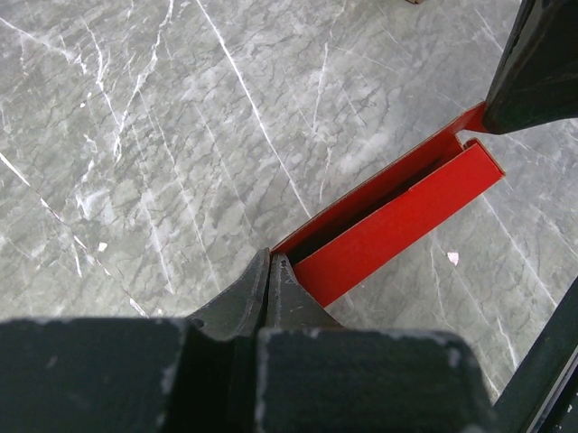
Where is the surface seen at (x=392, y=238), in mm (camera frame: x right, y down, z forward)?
(49, 9, 166)

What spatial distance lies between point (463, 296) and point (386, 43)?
0.223m

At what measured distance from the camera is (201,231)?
248 mm

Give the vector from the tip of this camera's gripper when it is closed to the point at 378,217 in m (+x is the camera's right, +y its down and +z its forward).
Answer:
(0.048, -0.018, 0.016)

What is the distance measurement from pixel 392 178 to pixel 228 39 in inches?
8.49

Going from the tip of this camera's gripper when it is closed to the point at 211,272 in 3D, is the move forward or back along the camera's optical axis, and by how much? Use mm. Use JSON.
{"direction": "forward", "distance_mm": 89}

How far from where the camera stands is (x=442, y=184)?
0.567 ft

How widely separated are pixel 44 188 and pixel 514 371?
34.5 cm

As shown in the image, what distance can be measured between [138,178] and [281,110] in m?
0.122

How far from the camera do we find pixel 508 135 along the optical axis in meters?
0.284

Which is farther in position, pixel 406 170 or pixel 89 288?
pixel 89 288

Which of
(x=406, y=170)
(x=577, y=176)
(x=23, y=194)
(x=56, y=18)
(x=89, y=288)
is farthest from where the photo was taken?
(x=56, y=18)

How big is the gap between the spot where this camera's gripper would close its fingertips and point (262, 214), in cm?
10.7

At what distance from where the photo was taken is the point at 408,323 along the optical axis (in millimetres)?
232

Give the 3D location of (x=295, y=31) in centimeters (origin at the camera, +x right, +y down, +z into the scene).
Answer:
(0.7, -16.7, 31.2)

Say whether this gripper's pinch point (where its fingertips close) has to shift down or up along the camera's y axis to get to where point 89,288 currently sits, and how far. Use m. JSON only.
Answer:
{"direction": "down", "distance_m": 0.028}

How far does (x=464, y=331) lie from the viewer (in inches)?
9.10

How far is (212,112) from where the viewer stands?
281 mm

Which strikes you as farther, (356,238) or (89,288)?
(89,288)

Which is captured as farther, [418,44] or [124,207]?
[418,44]

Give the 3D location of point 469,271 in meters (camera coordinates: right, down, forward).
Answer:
(0.126, 0.037, 0.245)

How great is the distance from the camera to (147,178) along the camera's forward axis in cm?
26.0

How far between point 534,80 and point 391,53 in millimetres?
196

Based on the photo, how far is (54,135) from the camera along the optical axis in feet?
0.883

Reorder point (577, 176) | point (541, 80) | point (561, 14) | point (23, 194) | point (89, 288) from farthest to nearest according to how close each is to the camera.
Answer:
point (577, 176), point (23, 194), point (89, 288), point (541, 80), point (561, 14)

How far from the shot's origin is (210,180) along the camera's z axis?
0.261 meters

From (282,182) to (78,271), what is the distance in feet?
0.500
